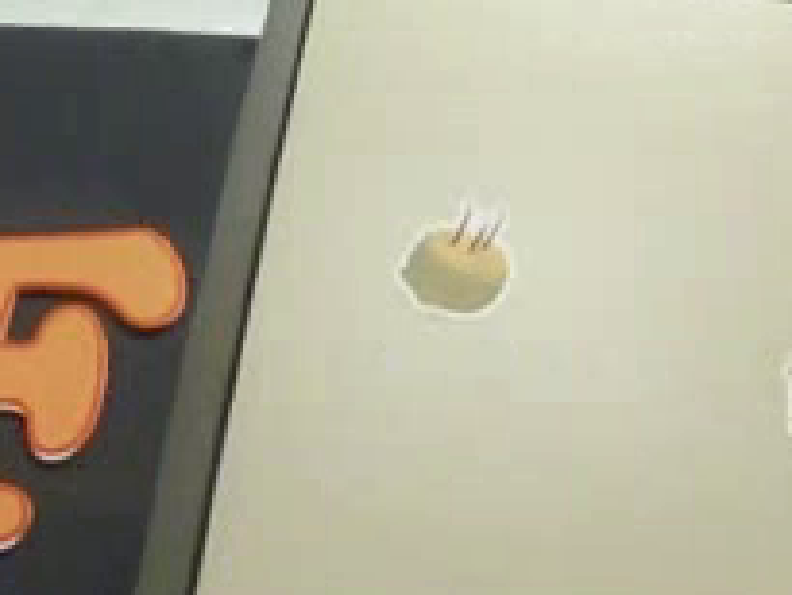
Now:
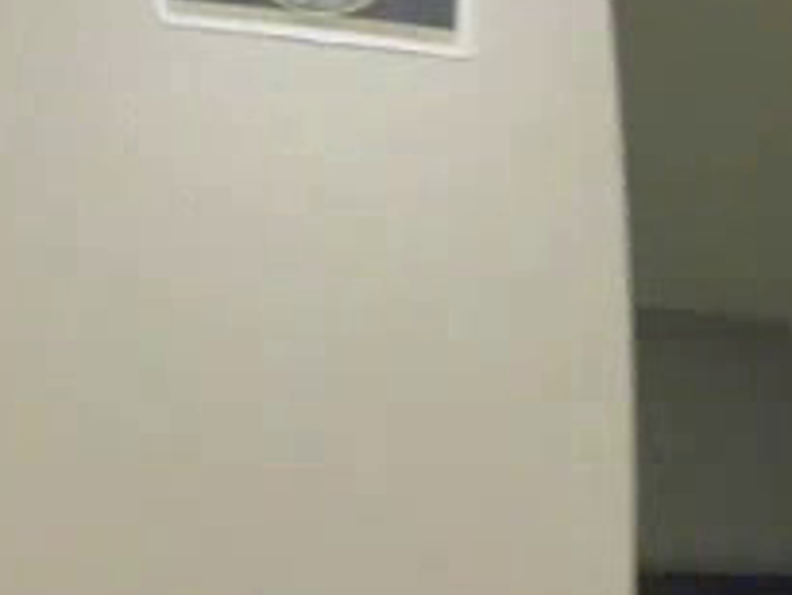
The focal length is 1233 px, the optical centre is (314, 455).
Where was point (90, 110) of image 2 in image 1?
[768, 475]
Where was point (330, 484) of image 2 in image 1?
out of view
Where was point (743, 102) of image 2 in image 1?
out of view
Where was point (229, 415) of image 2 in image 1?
out of view
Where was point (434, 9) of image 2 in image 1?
out of view
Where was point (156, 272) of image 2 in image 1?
out of view
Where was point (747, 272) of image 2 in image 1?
out of view
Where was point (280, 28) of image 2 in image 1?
out of view
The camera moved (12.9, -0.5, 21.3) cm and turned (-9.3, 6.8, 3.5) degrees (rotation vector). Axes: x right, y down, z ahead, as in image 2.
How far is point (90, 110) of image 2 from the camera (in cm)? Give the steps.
Match in image 1: (768, 475)
Lens distortion: too large to triangulate
Estimated depth ~ 16.9 cm
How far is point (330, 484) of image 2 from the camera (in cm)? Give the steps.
Match in image 1: out of view, so can't triangulate
Estimated depth ~ 16.0 cm
